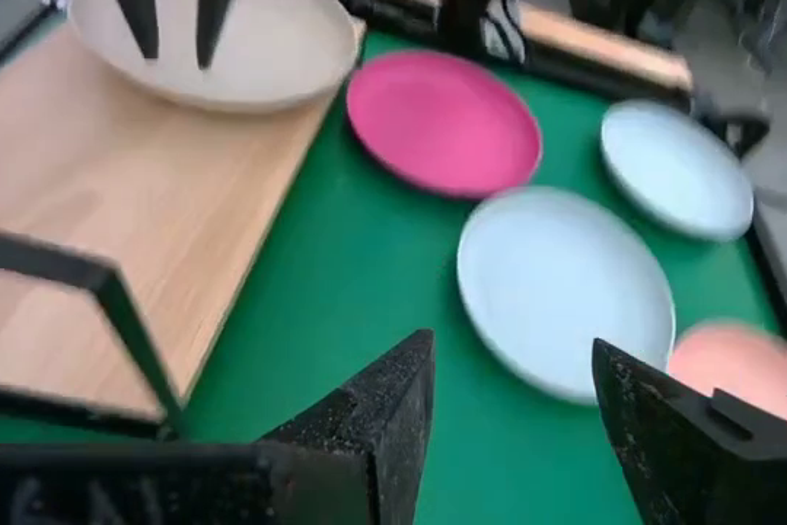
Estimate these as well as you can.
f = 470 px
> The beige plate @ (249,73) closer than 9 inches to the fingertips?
No
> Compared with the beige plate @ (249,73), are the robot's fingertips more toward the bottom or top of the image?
Bottom
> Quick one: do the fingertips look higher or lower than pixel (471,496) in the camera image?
Higher
